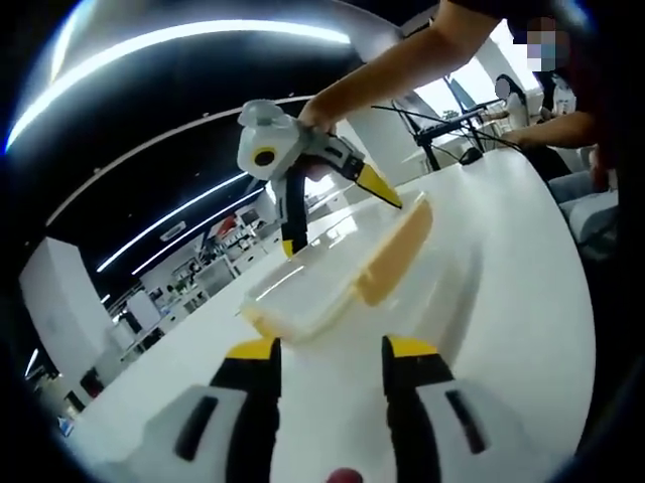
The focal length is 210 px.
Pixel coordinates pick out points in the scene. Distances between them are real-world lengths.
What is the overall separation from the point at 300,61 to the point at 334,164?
3.476 m

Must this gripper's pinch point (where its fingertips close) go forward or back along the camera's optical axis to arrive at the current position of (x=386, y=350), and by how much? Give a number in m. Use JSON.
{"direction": "back", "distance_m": 0.030}

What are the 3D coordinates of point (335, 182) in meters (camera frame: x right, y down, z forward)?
(0.189, -1.401, 5.003)

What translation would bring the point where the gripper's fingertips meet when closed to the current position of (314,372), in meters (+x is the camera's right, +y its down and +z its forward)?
(-0.009, 0.073, 0.046)

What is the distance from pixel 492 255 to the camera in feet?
0.543

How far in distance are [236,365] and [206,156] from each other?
13.652 ft

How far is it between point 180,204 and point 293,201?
16.287ft

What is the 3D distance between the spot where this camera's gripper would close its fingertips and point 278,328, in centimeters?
2.7

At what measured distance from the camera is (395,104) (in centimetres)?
70.7

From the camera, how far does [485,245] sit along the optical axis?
187 millimetres

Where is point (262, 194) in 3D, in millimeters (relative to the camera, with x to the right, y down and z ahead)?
(-1738, -1238, 5450)

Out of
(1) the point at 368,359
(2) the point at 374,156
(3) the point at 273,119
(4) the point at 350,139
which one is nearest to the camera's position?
(1) the point at 368,359

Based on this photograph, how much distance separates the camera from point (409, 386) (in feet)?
0.206

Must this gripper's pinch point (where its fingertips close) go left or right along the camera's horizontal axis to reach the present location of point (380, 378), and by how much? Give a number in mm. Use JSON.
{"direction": "right", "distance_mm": 42}

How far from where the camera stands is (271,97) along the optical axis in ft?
9.555

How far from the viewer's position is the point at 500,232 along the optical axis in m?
0.182

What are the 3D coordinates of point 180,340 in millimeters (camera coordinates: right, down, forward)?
(-486, 332, 525)

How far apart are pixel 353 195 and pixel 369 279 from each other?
4370mm

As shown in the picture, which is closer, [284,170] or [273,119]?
[273,119]

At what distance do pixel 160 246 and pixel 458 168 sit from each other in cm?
614.8

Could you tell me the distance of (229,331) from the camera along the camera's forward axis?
38.8cm

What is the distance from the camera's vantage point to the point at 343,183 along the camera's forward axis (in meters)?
4.820

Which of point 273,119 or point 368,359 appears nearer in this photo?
point 368,359

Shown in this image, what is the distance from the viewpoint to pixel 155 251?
4.272 m

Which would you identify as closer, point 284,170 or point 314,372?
point 314,372

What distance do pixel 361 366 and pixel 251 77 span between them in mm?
3303

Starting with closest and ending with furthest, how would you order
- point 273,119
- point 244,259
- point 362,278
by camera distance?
point 362,278 → point 273,119 → point 244,259
